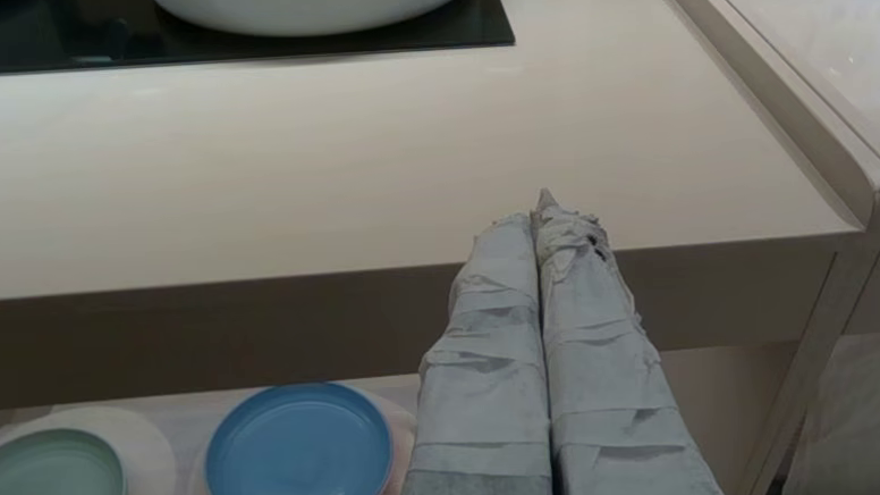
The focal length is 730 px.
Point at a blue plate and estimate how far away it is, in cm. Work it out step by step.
Position in the image: (297, 460)
Opposite edges: (205, 462), (390, 462)
Size in the image = 390 - 205 = 185 px
Real size ≈ 18.9 cm
Depth = focal length · real size / size in the image = 730 · 18.9 / 185 = 74.6 cm
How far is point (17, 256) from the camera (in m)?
0.40
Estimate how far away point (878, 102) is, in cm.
52.9
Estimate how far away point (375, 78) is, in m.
0.55
